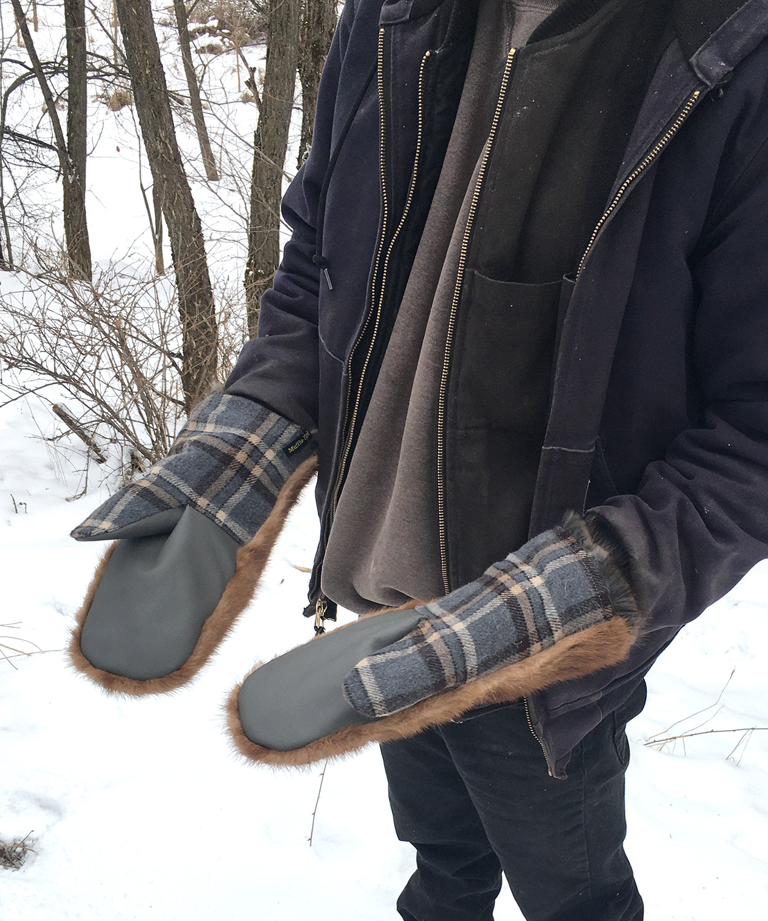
Range to the brass zipper at x=375, y=272? Round it. Tell me briefly.

About 82 cm from the camera.

Estimate how far the vest chest pocket at x=506, y=355 lies from the brass zipper at x=375, y=272 in the physical scene. Round it. Tell me briefly.

16 cm

